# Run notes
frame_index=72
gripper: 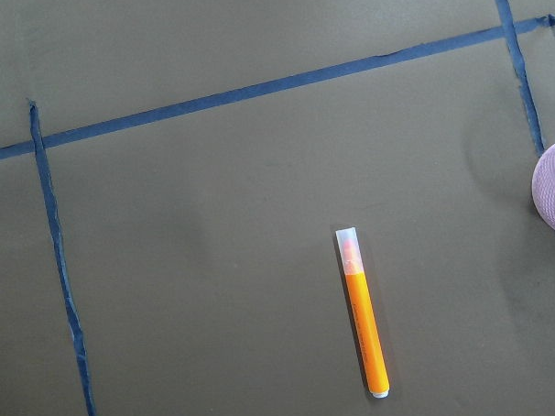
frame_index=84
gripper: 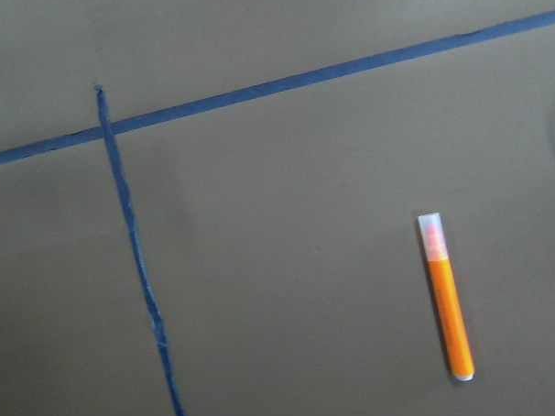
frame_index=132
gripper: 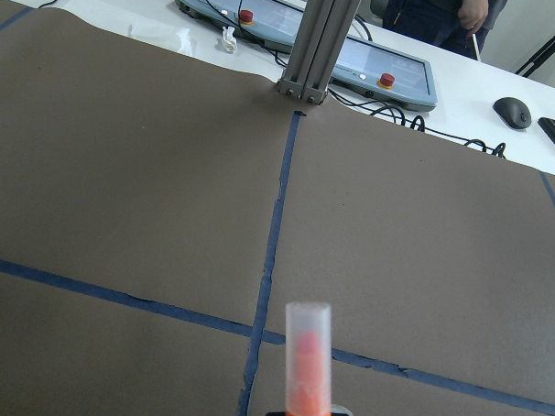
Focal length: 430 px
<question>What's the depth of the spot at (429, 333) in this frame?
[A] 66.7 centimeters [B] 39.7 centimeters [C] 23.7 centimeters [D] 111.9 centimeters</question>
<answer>[B]</answer>
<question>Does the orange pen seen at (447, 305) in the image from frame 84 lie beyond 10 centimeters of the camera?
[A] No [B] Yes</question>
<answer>[B]</answer>
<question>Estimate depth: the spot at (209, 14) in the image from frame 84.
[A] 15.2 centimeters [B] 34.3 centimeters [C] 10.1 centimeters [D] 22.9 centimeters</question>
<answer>[B]</answer>
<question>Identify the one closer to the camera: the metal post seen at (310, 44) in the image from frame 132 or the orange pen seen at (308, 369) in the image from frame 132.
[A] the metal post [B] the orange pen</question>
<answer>[B]</answer>
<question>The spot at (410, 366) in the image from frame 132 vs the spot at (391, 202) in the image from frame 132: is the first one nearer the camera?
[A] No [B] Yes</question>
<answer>[B]</answer>
